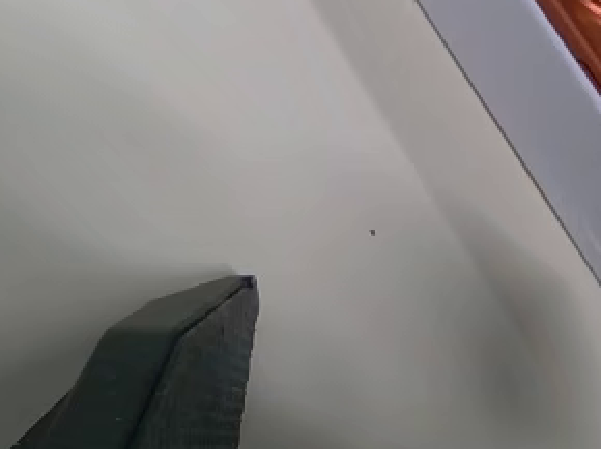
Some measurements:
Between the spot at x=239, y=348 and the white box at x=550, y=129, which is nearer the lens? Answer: the spot at x=239, y=348
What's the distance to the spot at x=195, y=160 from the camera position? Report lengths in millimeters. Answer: 114 millimeters
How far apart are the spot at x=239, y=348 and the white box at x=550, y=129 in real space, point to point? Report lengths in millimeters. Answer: 69 millimeters
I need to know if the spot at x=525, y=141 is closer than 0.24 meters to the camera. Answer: yes
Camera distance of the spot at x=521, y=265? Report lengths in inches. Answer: 5.1 inches
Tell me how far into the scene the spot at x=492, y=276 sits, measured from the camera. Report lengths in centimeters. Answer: 12.6 centimeters
